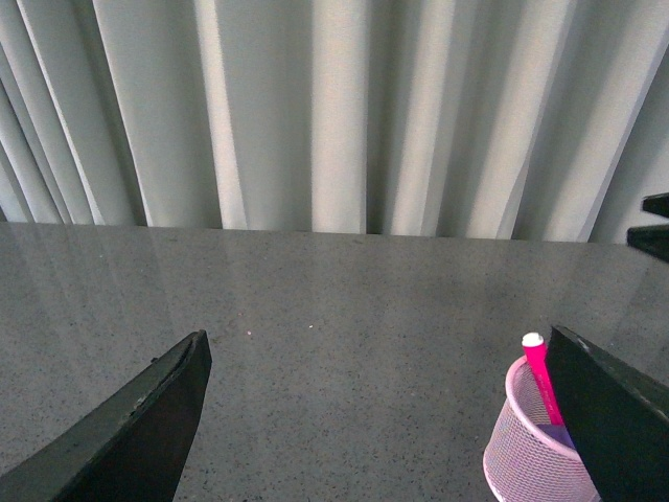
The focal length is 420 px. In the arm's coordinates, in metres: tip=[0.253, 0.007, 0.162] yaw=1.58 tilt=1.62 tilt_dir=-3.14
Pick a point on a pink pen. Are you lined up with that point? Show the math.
Pink pen: at (535, 349)
Spot straight below the gripper: below the image
Offset right in the image ≈ 0.119 m
Offset up in the image ≈ 0.120 m
Image right, in the arm's axes = (cos(yaw), sin(yaw)) = (cos(1.58), sin(1.58)) = (-0.009, 1.000)
Image up, in the arm's axes = (-sin(yaw), cos(yaw)) = (-1.000, -0.009)
Move = offset right × image right + offset up × image up = 0.119 × (-0.009, 1.000) + 0.120 × (-1.000, -0.009) = (-0.121, 0.118) m
Target = tip + move = (0.253, 0.007) + (-0.121, 0.118) = (0.132, 0.125) m
Distance to move = √((-0.121)² + 0.118²) = 0.169 m
Lined up (within 0.02 m)? 0.169 ≥ 0.02, so no
